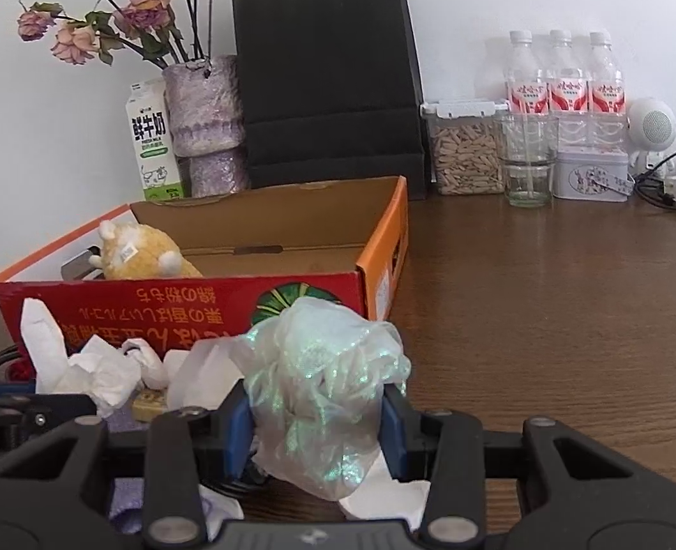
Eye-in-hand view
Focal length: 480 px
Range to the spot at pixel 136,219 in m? Looks like 0.542 metres.
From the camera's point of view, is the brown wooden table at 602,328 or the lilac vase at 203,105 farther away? The lilac vase is deeper.
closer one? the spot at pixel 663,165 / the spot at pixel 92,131 It looks like the spot at pixel 663,165 is nearer.
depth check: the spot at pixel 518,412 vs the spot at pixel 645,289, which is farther The farther one is the spot at pixel 645,289.
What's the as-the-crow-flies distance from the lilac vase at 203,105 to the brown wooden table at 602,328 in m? About 0.614 metres.
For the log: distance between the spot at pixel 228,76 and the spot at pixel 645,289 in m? About 0.623 metres apart.
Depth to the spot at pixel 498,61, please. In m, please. It's 0.643 metres away.
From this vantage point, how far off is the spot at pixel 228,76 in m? Roughly 0.671 metres.
